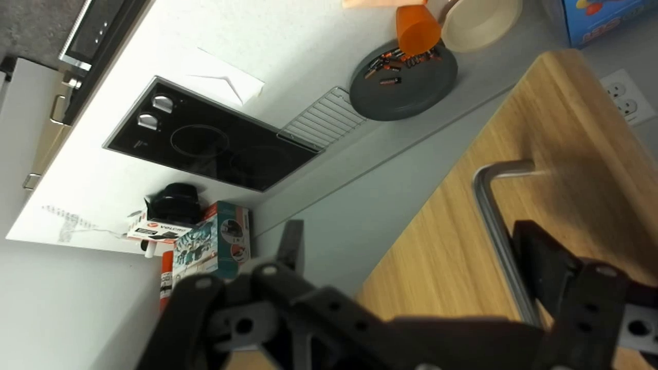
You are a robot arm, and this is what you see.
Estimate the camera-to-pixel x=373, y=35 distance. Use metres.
0.770 m
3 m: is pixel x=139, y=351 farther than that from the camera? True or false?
false
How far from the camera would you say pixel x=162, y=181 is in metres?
1.134 m
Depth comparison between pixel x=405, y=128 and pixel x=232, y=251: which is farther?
pixel x=232, y=251
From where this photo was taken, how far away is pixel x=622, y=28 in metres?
0.712 m
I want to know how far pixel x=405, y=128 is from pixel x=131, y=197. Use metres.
0.871 m
